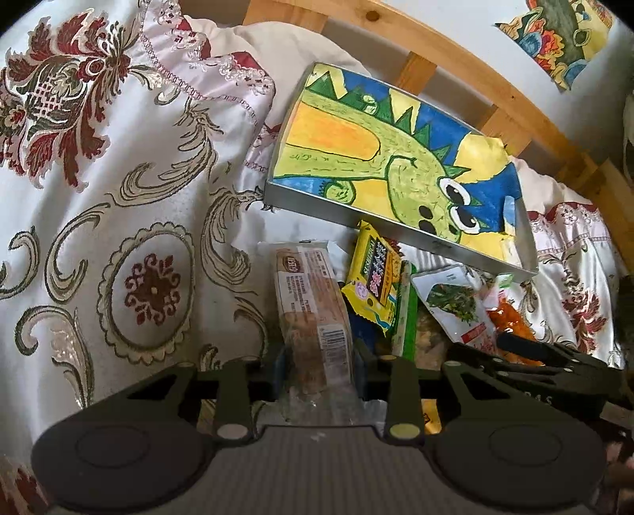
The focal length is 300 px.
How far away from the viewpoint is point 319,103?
35.0 centimetres

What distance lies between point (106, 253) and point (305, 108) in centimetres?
30.4

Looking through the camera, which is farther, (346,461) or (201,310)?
(201,310)

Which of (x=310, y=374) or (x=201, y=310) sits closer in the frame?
(x=310, y=374)

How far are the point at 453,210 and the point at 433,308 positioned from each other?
0.172 m

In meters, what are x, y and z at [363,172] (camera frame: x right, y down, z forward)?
(0.052, -0.120, 0.326)

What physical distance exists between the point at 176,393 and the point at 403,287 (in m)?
0.206

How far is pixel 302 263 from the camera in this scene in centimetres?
17.8

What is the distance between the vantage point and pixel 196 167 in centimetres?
18.5

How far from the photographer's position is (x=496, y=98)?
38.2 cm

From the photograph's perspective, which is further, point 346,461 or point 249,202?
point 249,202

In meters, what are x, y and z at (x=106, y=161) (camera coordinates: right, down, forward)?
(-0.171, -0.092, 0.178)

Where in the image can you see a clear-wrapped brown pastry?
[312,312]

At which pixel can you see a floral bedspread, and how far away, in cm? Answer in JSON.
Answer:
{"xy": [118, 178], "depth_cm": 17.4}

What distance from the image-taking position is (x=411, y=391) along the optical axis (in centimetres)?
7.8

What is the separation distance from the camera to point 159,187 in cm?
16.9

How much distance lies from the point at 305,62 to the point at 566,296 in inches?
20.61

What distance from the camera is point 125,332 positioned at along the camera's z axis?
0.126 m

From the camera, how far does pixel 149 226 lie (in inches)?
6.12
